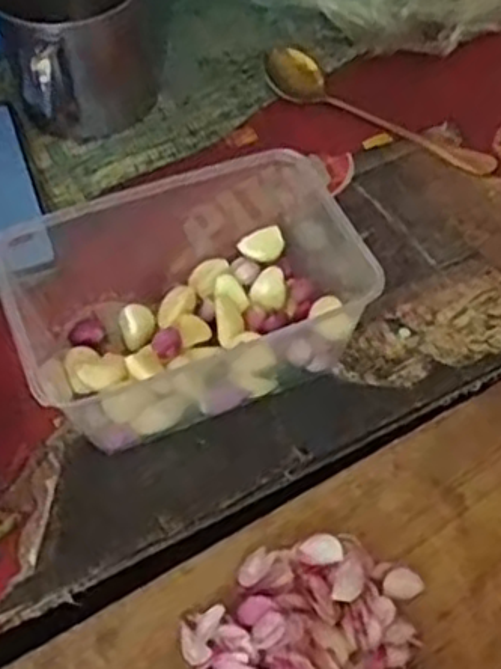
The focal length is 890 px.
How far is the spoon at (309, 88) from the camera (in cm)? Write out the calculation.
Edge pixels: (267, 53), (487, 175)
Real span parallel to the image plane ≈ 17.2 cm
Apparent span = sqrt((487 - 267)^2 + (175 - 53)^2) = 252 px
Depth = focal length * real span / apparent span = 890 * 17.2 / 252 = 60.7 cm
